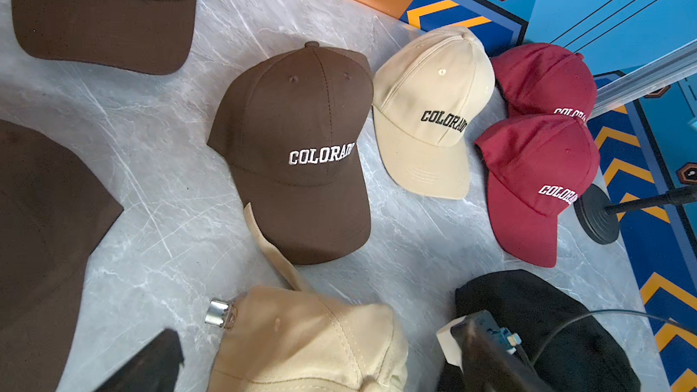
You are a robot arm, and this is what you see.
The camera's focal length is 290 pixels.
**Question:** how far ahead along the gripper direction is the beige cap seen at (435, 81)
Answer in cm. Leave out the unit.
**Answer:** 33.8

**Question:** Side offset from my fingertips to the beige cap seen at (435, 81), in cm?
**Answer:** right by 14.9

